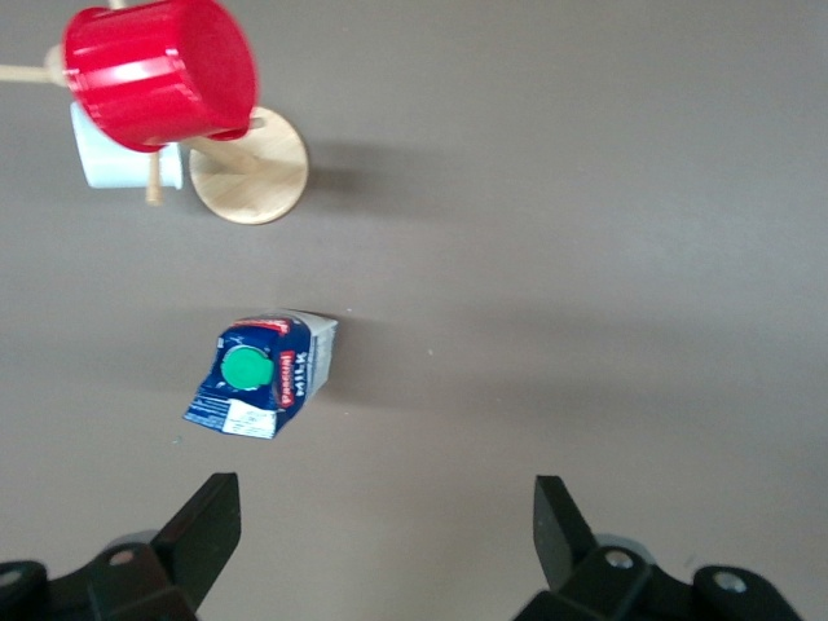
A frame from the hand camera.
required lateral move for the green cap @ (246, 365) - Left.
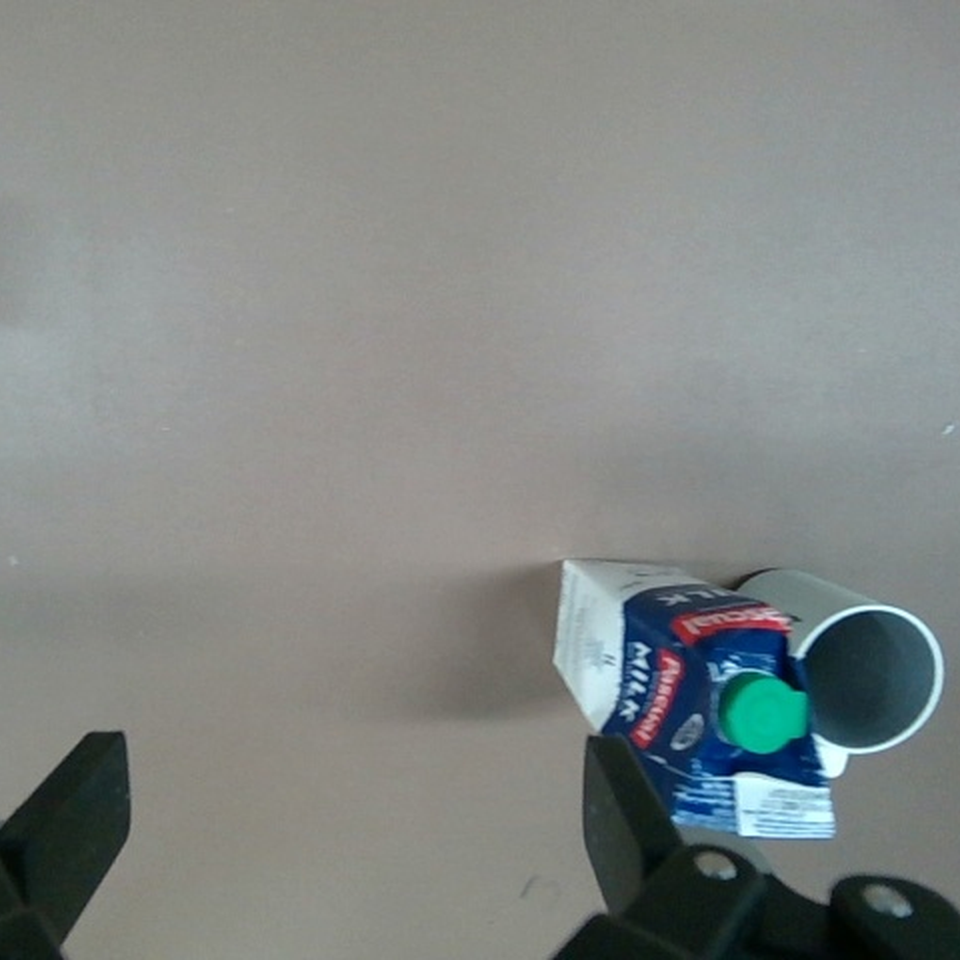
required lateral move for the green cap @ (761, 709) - Right.
